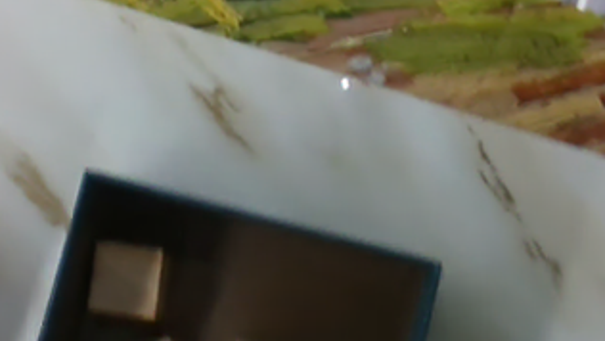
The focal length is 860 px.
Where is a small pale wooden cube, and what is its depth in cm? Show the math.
Pixel: (127, 271)
Opposite edges: (122, 316), (131, 246)
Apparent size = sqrt((131 - 122)^2 + (316 - 246)^2) = 71 px
Actual size ≈ 3.1 cm
Depth = focal length * actual size / apparent size = 860 * 3.1 / 71 = 37.5 cm
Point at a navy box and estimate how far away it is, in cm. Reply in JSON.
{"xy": [276, 286], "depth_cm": 40.7}
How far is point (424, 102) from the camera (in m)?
0.412
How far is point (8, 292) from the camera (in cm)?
41.8
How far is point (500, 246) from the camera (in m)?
0.403
